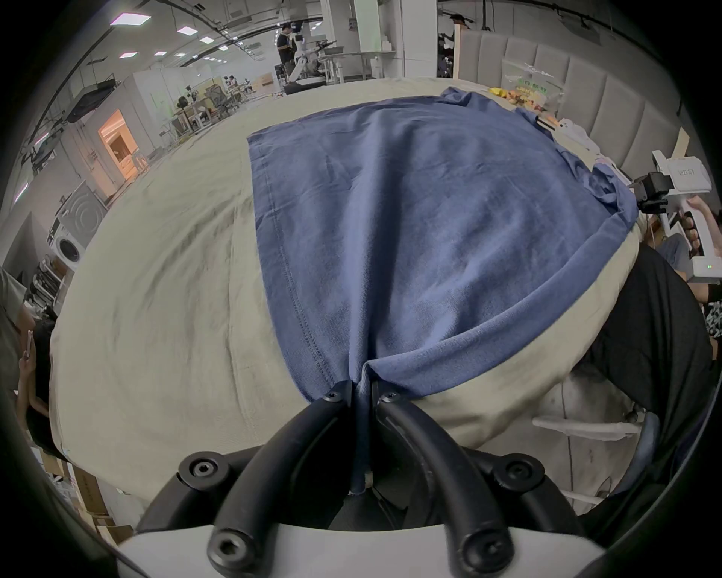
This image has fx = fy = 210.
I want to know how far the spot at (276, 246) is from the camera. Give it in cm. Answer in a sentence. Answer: The spot at (276, 246) sits 15.2 centimetres from the camera.
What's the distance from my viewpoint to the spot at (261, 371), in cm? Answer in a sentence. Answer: Seen from the camera, the spot at (261, 371) lies at a depth of 11.2 centimetres.
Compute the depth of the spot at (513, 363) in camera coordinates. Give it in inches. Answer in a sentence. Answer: The estimated depth of the spot at (513, 363) from the camera is 4.3 inches.
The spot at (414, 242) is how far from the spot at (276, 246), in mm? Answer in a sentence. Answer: The distance from the spot at (276, 246) to the spot at (414, 242) is 102 millimetres.
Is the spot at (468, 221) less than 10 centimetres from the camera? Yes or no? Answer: no
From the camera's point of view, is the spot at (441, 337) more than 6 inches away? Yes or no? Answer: no
